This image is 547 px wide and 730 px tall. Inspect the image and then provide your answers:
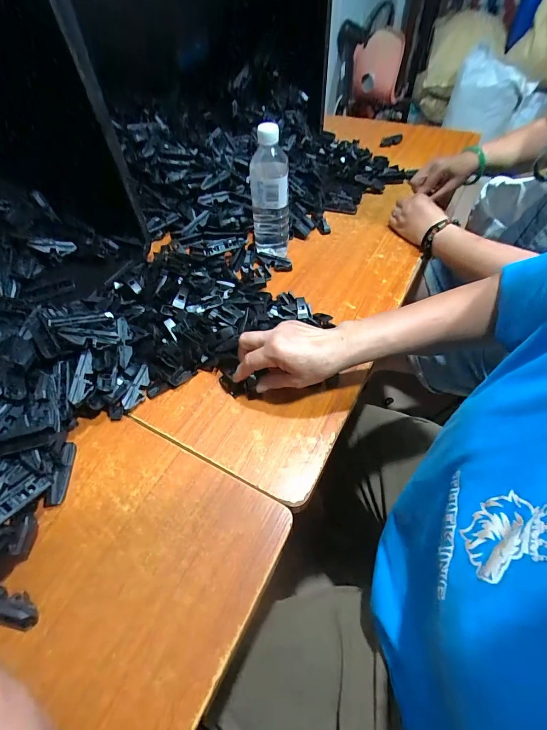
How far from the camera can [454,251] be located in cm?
61.3

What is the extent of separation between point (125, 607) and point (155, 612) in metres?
0.029

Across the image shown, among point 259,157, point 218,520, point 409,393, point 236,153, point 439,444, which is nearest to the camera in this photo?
point 439,444

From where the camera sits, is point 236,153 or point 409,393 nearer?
point 236,153

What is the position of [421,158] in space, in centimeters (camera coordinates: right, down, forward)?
(47.2, -65.6, 107.4)

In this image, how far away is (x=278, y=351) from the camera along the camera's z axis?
381 millimetres

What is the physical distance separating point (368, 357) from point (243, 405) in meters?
0.172

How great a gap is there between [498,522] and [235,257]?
566 mm

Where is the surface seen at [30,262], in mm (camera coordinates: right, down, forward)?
(-423, -179, 587)

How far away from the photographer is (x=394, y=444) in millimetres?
582

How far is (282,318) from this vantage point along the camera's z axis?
1.708 ft

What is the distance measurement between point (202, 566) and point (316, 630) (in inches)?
8.37

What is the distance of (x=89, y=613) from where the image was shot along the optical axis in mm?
314

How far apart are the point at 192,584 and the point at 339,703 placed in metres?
0.219

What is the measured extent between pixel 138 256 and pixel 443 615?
65.6 centimetres

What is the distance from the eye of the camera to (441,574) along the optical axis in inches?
9.57

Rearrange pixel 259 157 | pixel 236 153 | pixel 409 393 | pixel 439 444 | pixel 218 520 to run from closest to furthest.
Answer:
pixel 439 444
pixel 218 520
pixel 259 157
pixel 236 153
pixel 409 393

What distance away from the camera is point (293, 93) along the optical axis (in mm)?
985

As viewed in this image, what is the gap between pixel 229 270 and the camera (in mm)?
619

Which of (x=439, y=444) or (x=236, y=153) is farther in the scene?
(x=236, y=153)

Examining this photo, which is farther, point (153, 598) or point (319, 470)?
point (319, 470)

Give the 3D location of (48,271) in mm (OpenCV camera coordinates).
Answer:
(-396, -165, 594)

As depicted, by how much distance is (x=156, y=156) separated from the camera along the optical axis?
2.463ft
